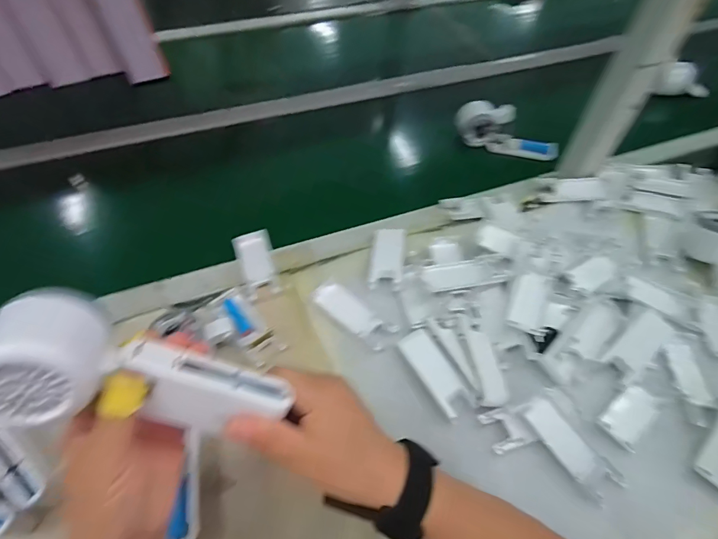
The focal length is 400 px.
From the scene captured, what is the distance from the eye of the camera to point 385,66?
0.98m

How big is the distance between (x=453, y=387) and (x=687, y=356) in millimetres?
262

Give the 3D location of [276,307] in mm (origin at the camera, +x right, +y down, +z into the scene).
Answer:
(-100, 46, 490)

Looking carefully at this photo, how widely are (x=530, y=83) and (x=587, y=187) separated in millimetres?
318

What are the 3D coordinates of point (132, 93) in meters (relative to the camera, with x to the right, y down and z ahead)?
(-0.462, -0.357, 0.821)

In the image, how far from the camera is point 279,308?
0.49 meters

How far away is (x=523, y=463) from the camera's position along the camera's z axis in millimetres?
384

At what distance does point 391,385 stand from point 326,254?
19.4 centimetres

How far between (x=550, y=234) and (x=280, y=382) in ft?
1.35

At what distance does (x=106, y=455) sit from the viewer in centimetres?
22.6

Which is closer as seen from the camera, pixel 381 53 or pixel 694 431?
pixel 694 431

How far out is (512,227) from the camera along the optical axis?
1.752ft

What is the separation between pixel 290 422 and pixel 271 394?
23 millimetres

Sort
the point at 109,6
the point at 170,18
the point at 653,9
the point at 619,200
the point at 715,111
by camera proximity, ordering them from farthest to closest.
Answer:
the point at 170,18 → the point at 715,111 → the point at 109,6 → the point at 619,200 → the point at 653,9

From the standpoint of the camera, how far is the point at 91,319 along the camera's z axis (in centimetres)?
23.9

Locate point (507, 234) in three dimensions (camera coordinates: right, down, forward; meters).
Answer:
(0.192, -0.045, 0.519)

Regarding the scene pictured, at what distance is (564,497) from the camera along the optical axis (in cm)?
36.6

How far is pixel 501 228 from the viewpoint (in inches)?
20.82

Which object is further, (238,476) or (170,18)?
(170,18)

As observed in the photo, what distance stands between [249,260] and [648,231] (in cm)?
53.9

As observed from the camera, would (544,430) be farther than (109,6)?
No

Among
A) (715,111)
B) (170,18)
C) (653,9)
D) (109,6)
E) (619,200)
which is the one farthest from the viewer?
(170,18)

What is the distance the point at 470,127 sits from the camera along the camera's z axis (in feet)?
2.16
